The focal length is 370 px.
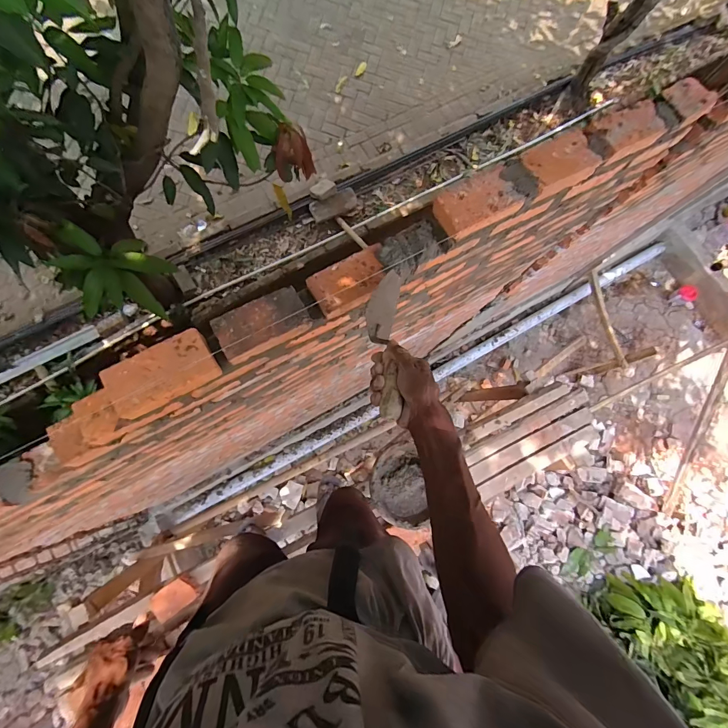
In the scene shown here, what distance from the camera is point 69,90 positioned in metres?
1.35

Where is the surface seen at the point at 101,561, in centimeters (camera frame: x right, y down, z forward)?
(-151.8, 114.1, 216.7)

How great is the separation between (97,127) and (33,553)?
5.262 feet

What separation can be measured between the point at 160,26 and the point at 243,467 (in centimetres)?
213.6

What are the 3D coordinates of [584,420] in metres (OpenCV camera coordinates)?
(0.821, 0.211, 1.394)

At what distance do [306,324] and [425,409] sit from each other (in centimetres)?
27.8

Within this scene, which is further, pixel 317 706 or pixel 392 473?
pixel 392 473

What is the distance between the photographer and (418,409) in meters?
0.49

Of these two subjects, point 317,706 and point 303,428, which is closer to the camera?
point 317,706

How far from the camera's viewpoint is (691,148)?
1.01m

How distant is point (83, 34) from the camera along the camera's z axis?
1.32 m

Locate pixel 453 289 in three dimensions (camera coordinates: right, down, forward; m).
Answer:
(0.248, -0.207, 1.045)

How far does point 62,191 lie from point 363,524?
173.7cm

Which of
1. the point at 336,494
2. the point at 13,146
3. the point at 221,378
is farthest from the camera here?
the point at 13,146

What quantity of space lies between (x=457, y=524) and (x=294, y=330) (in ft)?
1.30

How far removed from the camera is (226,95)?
1.39 meters

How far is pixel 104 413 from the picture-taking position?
2.017ft

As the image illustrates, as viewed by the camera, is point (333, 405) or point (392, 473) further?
point (333, 405)

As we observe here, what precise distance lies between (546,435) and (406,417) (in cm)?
111.3

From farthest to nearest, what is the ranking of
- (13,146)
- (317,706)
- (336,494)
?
(13,146) > (336,494) > (317,706)

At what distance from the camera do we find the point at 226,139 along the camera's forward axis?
1.43 meters

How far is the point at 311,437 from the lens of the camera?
2534 millimetres

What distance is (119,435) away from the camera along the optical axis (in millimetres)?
644
